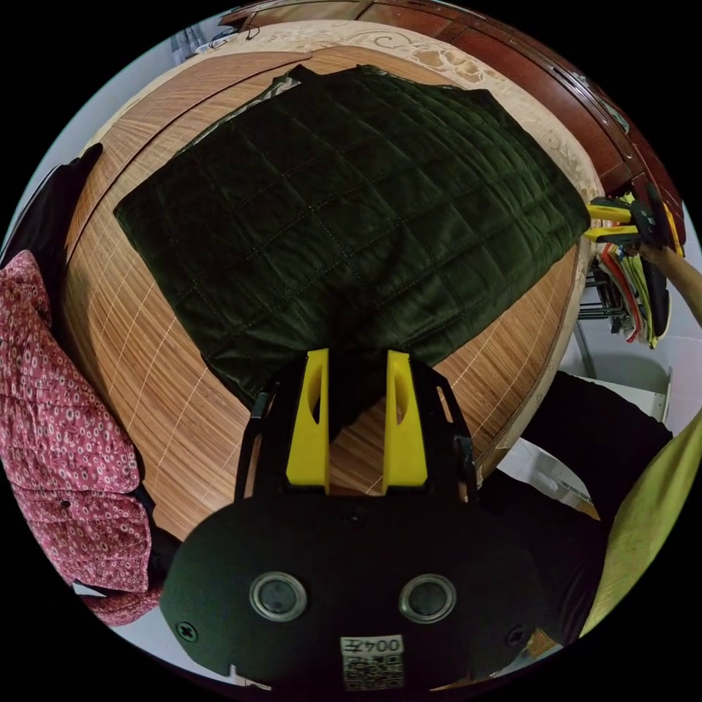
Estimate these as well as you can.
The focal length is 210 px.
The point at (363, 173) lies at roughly 14.9 centimeters from the camera.
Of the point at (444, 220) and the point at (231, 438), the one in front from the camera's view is the point at (444, 220).
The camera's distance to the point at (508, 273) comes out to 17.4 centimeters.
